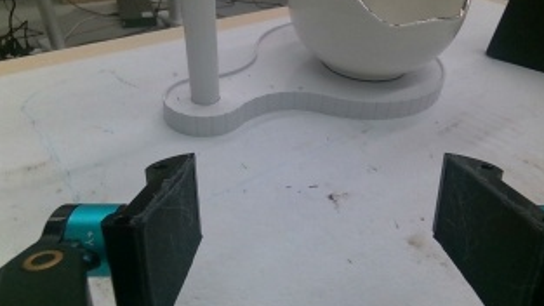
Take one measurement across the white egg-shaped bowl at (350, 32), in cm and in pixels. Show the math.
Actual size ~ 11.9 cm
Edges: (292, 23), (461, 23)
Size in the image = 461 - 292 = 169 px
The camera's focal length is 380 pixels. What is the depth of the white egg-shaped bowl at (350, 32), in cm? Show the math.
Distance from the camera = focal length * actual size / size in the image = 380 * 11.9 / 169 = 26.8 cm
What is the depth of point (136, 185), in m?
0.217
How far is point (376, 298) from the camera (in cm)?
17.4
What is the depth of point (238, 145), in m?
0.252
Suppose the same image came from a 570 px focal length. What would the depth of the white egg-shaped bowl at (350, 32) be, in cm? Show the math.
Distance from the camera = focal length * actual size / size in the image = 570 * 11.9 / 169 = 40.1 cm
